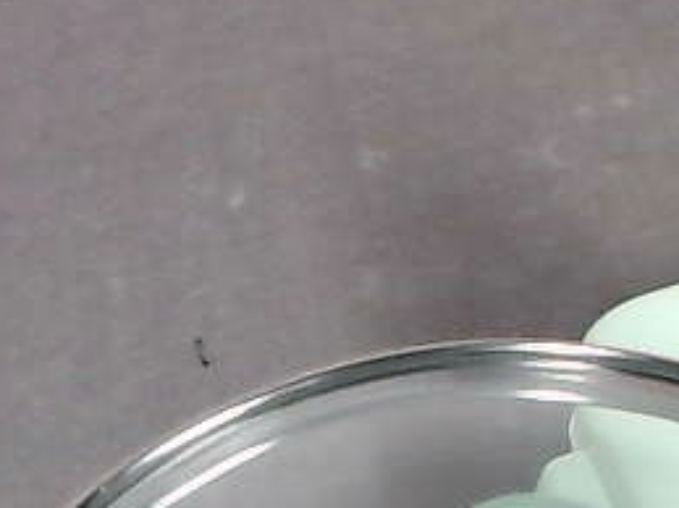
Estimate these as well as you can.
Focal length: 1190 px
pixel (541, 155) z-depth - 54.2 cm
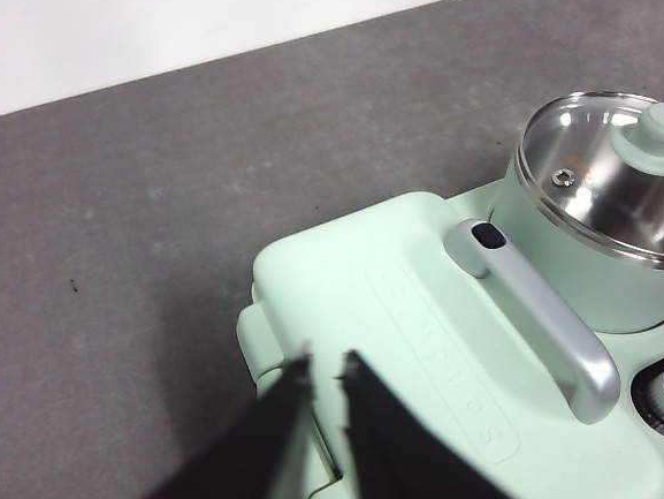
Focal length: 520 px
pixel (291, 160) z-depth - 56.7 cm
